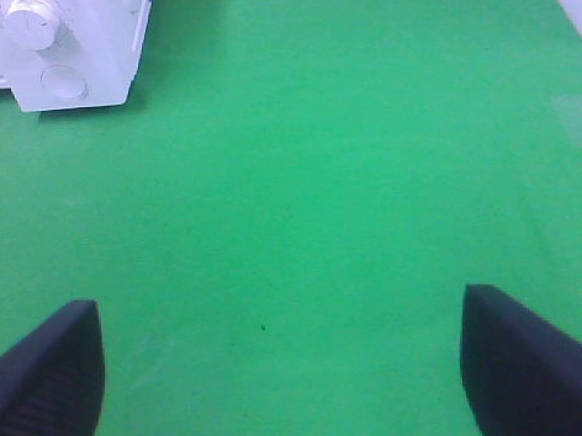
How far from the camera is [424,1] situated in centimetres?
61.6

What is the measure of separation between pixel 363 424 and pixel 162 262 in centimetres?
17.3

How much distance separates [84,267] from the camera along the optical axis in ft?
1.434

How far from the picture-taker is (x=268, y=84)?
0.549 m

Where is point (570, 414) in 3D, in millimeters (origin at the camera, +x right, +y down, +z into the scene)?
(37, 26, 87)

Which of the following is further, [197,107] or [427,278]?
[197,107]

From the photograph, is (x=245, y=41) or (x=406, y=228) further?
(x=245, y=41)

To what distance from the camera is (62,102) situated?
518 mm

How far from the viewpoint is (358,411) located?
1.199ft

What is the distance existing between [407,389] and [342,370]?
39mm

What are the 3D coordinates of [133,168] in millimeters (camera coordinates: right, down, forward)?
(-127, -40, 494)

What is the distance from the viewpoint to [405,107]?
20.50 inches

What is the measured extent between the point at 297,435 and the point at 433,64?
34.8cm

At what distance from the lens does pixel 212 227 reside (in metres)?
0.452

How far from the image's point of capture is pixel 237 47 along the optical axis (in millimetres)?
586

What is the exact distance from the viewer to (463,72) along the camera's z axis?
1.791ft

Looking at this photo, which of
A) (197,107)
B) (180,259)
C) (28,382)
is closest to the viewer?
(28,382)

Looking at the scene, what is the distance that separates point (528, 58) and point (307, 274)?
299 mm

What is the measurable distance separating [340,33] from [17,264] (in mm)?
356

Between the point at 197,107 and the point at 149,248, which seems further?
the point at 197,107

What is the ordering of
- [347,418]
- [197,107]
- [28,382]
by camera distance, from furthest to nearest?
[197,107] > [347,418] > [28,382]

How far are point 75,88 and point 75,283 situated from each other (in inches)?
6.88

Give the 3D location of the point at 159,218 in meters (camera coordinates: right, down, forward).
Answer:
(-0.099, 0.000, 0.461)
